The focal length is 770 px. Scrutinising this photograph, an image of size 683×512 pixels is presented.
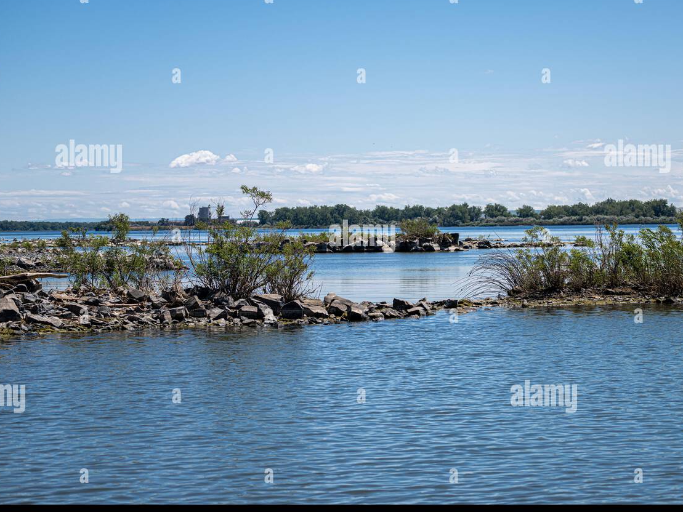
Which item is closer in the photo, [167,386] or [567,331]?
[167,386]

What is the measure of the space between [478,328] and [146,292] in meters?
13.7

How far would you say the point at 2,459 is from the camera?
37.4 feet

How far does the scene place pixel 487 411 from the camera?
45.0 ft

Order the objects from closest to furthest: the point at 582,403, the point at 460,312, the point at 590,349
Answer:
the point at 582,403
the point at 590,349
the point at 460,312

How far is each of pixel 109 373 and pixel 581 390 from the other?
34.9 ft

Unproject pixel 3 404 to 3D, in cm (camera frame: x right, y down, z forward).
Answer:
(-655, 287, 1504)

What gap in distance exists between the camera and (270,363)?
1952cm

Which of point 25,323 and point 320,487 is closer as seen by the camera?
point 320,487

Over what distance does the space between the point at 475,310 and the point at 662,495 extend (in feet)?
71.3

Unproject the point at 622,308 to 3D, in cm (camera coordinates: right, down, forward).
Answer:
(1119, 207, 3026)

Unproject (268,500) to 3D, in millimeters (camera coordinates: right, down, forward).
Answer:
(-895, 3018, 9468)

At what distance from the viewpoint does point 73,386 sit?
16660 millimetres

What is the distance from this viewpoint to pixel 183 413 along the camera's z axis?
46.0 feet

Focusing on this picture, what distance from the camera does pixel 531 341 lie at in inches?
882

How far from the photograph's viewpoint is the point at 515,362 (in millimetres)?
18830

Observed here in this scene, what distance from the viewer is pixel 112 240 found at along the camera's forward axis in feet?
111

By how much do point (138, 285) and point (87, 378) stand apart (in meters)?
15.3

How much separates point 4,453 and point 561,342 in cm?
1536

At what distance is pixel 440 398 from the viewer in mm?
14851

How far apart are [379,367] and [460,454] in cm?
738
